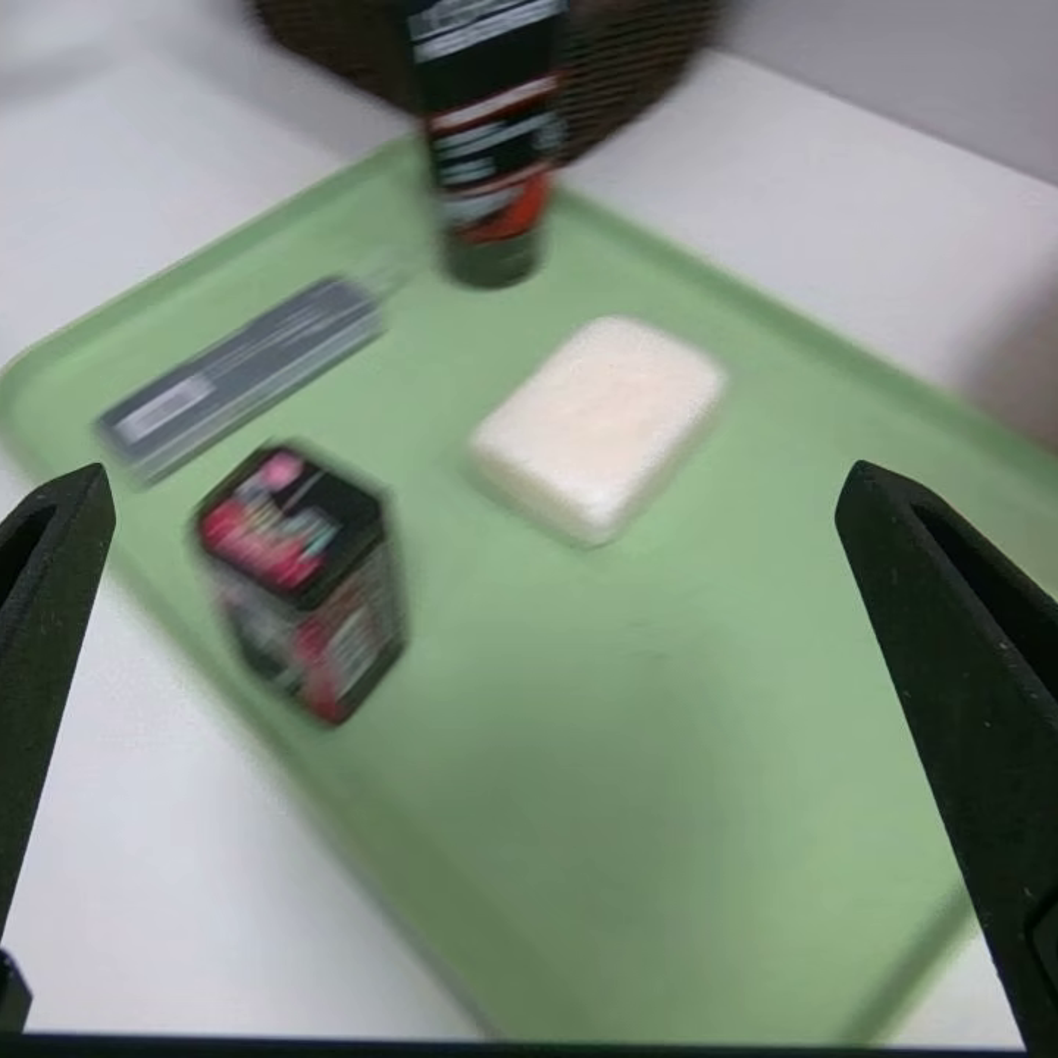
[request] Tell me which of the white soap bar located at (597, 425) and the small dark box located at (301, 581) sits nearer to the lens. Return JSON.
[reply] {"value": "small dark box"}
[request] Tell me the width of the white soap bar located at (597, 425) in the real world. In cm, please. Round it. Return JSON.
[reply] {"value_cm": 6}
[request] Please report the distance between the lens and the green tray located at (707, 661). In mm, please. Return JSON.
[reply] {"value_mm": 310}
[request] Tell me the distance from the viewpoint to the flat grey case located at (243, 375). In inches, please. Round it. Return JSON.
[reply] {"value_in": 15}
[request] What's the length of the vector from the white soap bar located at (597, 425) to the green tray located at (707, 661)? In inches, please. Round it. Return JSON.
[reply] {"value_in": 4}
